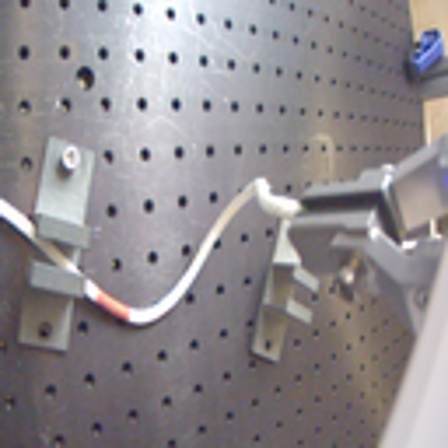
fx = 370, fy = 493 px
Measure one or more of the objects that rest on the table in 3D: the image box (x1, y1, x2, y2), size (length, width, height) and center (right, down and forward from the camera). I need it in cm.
gray metal bracket: [252, 220, 318, 360]; [8.1, 3.0, 2.9]; [4.9, 4.0, 27.6] cm

